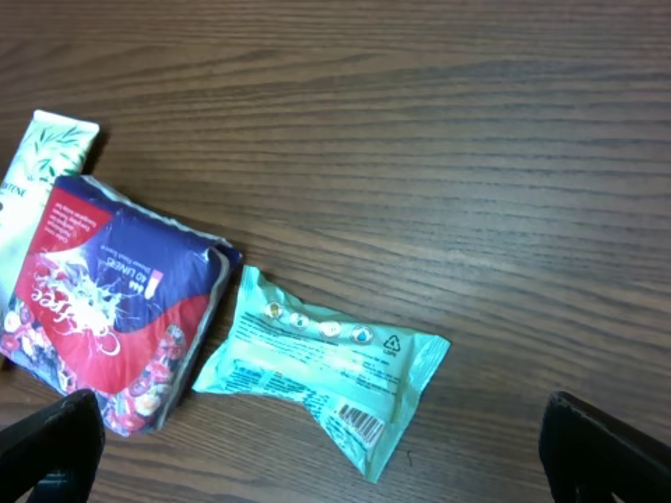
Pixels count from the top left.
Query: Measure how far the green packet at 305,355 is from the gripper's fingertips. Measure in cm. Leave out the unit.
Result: 16.2
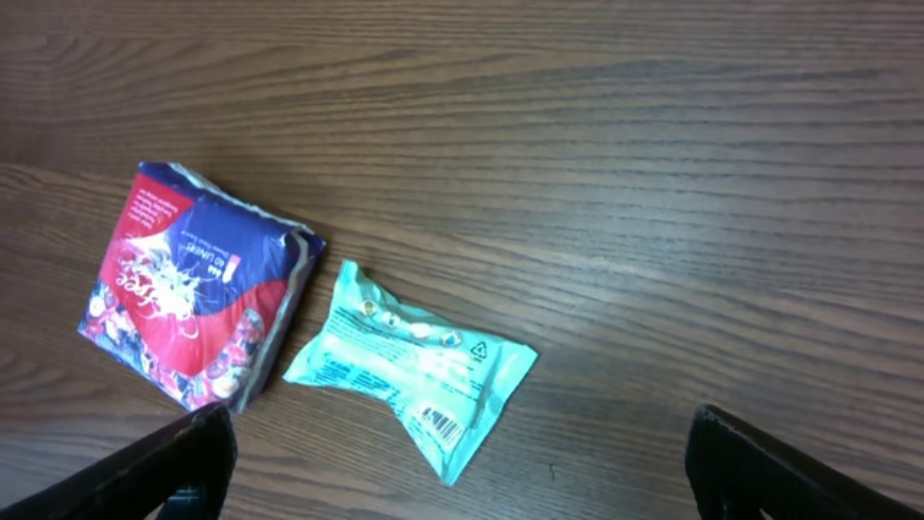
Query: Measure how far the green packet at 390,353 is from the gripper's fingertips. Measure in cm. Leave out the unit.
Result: 17.4
